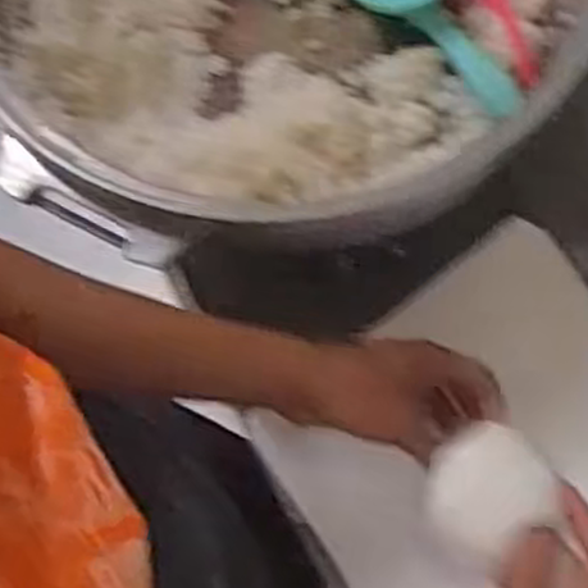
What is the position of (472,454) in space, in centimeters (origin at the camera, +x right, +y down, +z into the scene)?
(10.3, 9.1, 57.9)

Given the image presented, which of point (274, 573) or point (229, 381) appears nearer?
point (229, 381)

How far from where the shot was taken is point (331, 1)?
826 mm

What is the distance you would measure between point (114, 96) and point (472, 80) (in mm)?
281

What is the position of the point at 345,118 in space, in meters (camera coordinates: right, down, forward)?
(0.039, -0.137, 0.768)

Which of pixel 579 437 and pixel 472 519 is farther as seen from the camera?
pixel 579 437

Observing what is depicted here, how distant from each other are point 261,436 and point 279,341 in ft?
0.60

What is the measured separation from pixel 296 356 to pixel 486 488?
0.437 ft

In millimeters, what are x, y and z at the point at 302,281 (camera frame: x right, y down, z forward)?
(8, -11, 846)

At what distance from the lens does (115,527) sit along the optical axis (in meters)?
0.47

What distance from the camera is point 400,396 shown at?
0.61m

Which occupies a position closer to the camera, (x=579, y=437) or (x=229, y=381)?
(x=229, y=381)

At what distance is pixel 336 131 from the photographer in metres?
0.76

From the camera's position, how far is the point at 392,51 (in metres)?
0.81

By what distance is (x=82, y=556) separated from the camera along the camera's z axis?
443 millimetres

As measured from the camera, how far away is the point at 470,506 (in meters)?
0.57

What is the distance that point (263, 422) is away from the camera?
76.4cm

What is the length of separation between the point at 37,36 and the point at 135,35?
81mm

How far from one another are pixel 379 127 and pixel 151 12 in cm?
21.1

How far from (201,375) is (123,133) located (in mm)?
233

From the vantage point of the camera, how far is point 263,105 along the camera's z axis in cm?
80.0
